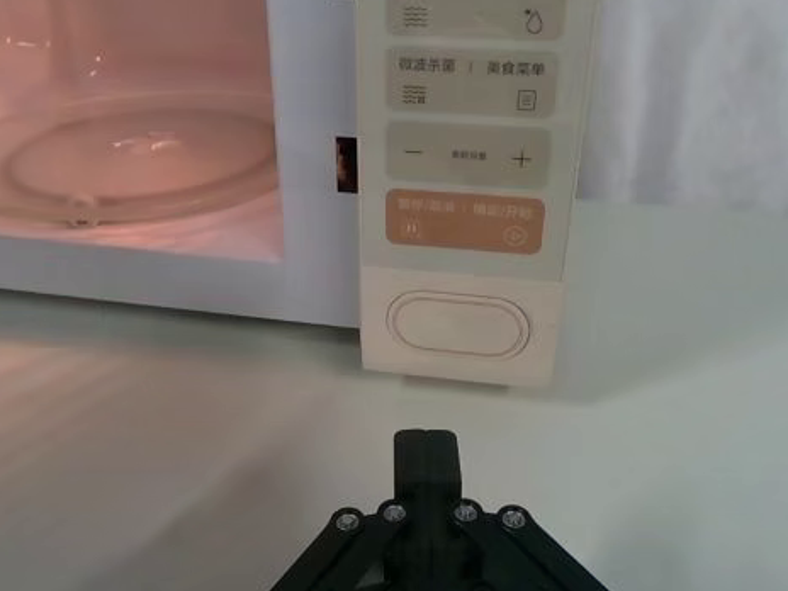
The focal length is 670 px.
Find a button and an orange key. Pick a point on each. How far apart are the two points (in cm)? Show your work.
Button: pixel (457, 326), depth ≈ 27.0 cm
Orange key: pixel (467, 221), depth ≈ 24.9 cm
Offset across the image ≈ 4.3 cm
Depth offset = 27.0 − 24.9 = 2.1 cm
Total distance = √(offset across the image² + depth offset²) = √(4.3² + 2.1²) = 4.8 cm
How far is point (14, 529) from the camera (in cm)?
22.9
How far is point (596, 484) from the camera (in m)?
0.25
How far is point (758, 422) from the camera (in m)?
0.28
